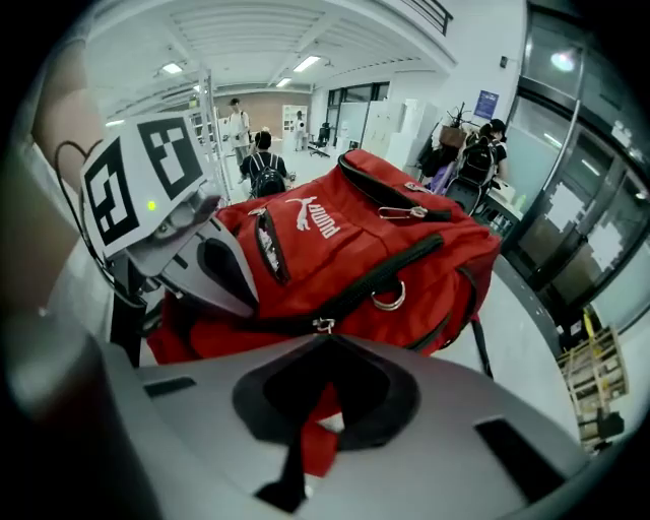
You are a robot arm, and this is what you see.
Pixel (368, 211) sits 172 millimeters from the camera.
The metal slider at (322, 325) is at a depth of 129 millimeters.
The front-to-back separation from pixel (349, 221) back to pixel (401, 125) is 1850 millimeters.
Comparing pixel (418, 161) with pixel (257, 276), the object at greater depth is pixel (418, 161).
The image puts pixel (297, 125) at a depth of 4092 millimeters.
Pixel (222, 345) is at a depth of 118 millimeters.
